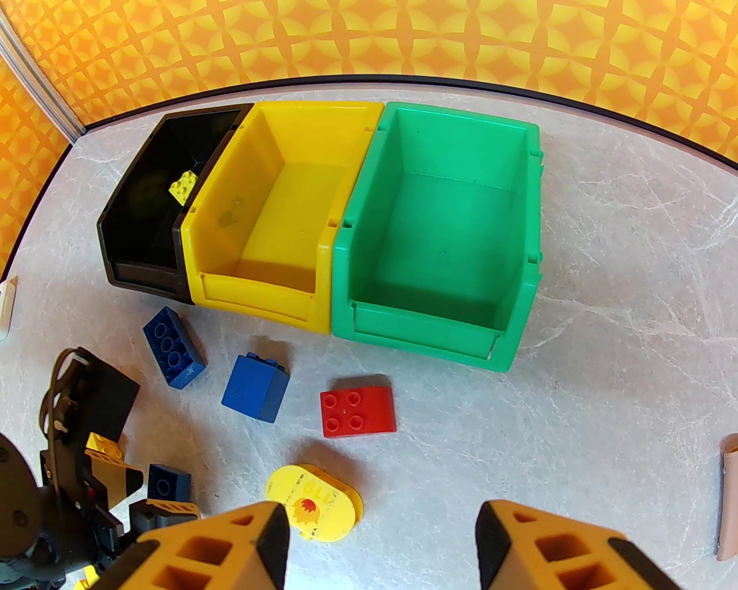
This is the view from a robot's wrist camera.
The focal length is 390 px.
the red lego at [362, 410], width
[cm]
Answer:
3.1 cm
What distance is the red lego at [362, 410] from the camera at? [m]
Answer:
0.253 m
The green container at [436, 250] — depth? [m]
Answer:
0.302 m
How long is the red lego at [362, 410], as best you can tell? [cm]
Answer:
4.8 cm
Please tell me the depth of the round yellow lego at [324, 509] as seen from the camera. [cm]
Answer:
22.0 cm
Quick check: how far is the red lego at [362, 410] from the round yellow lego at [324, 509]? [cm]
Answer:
7.1 cm
